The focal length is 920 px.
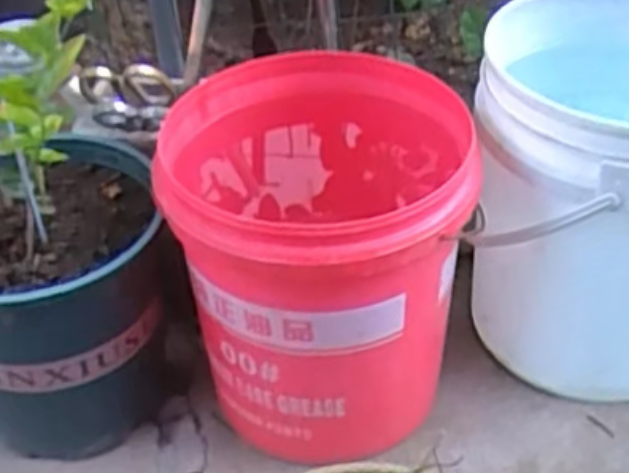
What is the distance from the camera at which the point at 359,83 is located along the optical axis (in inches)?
37.79

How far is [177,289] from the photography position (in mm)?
1164

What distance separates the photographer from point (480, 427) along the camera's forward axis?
100.7 cm

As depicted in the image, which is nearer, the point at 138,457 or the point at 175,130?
the point at 175,130

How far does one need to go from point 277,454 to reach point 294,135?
0.387m

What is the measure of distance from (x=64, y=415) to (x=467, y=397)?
0.480 metres

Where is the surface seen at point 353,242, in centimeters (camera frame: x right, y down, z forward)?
(3.2, 0.4, 75.4)

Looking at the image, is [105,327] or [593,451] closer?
[105,327]

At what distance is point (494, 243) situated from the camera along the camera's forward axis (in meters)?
0.928

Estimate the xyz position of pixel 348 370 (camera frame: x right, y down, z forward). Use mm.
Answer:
(33, 126, 878)

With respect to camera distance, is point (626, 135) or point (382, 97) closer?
point (626, 135)

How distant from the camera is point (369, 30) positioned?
142.6 centimetres

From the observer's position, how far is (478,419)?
101.5 centimetres

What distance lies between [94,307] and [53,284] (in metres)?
0.043

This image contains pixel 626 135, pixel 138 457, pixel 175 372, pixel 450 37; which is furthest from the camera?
pixel 450 37

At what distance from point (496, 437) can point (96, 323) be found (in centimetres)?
44.2

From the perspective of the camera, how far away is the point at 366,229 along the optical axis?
0.751 m

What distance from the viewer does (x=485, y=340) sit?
1.052 meters

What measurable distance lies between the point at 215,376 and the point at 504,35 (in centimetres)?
47.5

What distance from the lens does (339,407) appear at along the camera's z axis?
907mm

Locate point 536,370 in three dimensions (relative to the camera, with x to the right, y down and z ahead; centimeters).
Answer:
(24.5, 14.8, 101.7)

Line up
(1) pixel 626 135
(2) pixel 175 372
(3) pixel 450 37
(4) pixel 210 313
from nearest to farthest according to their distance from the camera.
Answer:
1. (1) pixel 626 135
2. (4) pixel 210 313
3. (2) pixel 175 372
4. (3) pixel 450 37

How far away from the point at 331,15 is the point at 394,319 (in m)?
0.398
